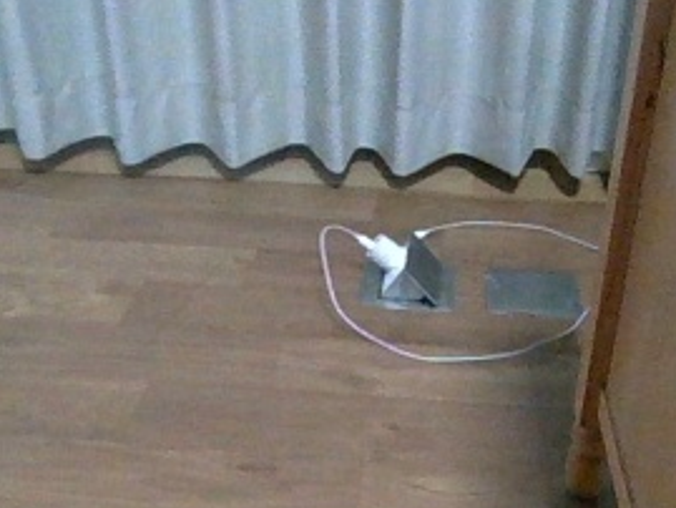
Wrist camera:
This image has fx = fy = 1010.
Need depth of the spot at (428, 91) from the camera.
1.55 m
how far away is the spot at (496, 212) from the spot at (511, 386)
0.48 m
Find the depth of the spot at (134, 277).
1.32 m
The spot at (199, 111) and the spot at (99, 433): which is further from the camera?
the spot at (199, 111)
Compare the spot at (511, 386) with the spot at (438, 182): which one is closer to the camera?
the spot at (511, 386)
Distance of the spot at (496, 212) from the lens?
1.53 m
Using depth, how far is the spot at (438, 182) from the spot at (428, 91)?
0.16 m
